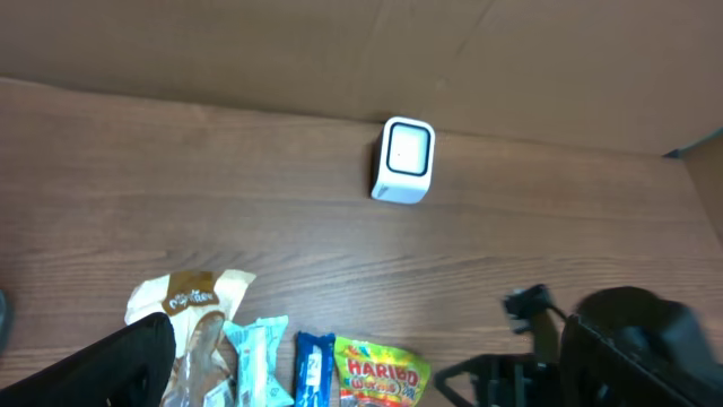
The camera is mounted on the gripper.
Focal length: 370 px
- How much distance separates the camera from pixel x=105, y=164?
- 532 mm
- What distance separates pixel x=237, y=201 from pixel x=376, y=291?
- 257 mm
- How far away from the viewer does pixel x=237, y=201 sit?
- 568 mm
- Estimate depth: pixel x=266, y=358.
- 450 mm
